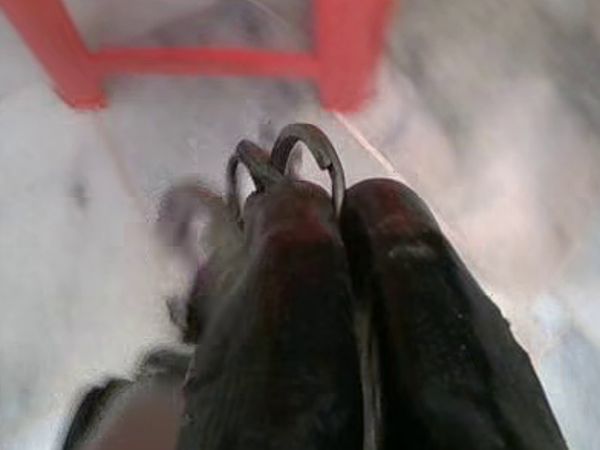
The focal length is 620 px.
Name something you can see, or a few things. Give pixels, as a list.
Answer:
- keys (282, 156)

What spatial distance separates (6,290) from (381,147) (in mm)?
410

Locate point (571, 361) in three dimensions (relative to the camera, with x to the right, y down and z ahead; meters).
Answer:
(0.279, 0.139, 0.654)

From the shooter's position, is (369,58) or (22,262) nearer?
(369,58)

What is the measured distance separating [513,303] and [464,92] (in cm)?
22.7

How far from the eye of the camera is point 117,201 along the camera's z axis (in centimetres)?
63.7

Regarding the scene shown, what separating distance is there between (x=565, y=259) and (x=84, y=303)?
49.7cm

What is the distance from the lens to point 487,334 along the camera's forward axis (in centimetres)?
6.5

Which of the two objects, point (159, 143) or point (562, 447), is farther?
point (159, 143)

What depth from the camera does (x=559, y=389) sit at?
0.65 metres

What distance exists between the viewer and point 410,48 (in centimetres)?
65.4

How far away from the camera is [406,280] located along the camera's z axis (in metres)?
0.07

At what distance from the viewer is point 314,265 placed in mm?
68

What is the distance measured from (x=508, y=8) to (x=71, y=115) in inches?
19.15

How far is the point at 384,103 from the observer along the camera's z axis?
651mm

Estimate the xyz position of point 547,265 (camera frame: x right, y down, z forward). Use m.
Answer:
(0.257, 0.041, 0.654)

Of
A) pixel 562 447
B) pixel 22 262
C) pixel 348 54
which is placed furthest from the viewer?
pixel 22 262

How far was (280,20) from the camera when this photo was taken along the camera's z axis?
0.65 m
